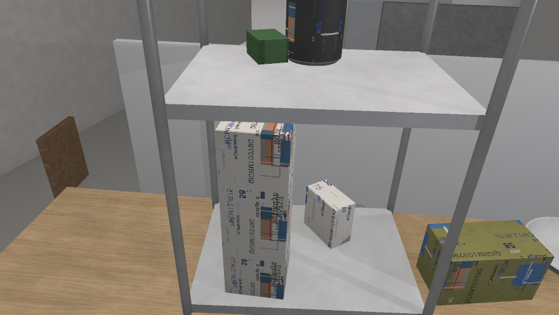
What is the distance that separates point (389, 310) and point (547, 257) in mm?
194

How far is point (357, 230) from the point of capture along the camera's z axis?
0.576 meters

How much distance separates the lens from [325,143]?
35.12 inches

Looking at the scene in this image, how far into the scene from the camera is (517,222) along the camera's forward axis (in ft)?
1.657

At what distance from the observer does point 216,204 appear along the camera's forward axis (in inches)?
24.45

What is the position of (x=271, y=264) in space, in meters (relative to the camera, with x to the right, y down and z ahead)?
(-0.009, 0.120, 0.437)

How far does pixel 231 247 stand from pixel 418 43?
2.310m

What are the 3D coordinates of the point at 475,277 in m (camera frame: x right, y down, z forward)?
(0.231, 0.141, 0.458)

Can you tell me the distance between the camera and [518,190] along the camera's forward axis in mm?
906

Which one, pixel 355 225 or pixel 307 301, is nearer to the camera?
pixel 307 301

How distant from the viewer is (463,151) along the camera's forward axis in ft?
2.851

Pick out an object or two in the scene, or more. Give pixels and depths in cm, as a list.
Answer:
- box [329,213]: 52.0 cm
- block [267,46]: 42.4 cm

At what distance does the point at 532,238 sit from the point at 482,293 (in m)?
0.092

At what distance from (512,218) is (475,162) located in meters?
0.733

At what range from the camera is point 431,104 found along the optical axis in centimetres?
34.3

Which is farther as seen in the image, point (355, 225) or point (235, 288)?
point (355, 225)

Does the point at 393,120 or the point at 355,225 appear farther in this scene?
the point at 355,225

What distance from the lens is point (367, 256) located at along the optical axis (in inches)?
20.86
